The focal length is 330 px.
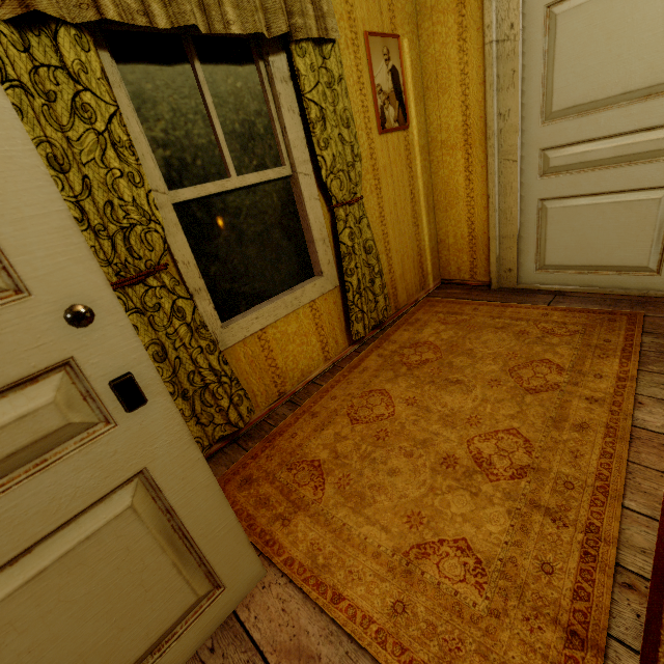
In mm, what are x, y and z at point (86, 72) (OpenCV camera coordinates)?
(-927, -982, 1254)

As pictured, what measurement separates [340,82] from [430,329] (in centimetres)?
187

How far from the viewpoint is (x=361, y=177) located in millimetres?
2432

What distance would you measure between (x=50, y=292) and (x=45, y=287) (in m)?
0.01

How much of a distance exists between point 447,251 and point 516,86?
55.3 inches

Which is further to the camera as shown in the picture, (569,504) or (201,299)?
(201,299)

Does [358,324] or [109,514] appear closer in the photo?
[109,514]

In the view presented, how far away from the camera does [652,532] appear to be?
117cm

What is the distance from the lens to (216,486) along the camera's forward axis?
3.60 ft

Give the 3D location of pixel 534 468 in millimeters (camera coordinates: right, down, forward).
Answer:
(899, 605, 1472)

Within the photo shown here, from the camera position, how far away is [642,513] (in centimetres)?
123

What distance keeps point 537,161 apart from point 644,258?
1.07 metres

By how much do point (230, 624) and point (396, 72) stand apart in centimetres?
354

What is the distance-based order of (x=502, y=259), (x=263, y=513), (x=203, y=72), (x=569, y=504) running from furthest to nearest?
(x=502, y=259) → (x=203, y=72) → (x=263, y=513) → (x=569, y=504)

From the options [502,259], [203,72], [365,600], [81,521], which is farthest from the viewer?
[502,259]

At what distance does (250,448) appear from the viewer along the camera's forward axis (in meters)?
2.03

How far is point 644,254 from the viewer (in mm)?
2447

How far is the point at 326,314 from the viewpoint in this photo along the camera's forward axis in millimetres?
2523

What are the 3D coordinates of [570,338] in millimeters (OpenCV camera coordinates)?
(1609, 46, 2244)

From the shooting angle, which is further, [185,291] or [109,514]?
[185,291]

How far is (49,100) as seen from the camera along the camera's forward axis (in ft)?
3.99

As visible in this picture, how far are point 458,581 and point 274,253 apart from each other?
6.37 feet

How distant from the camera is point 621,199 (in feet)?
7.87
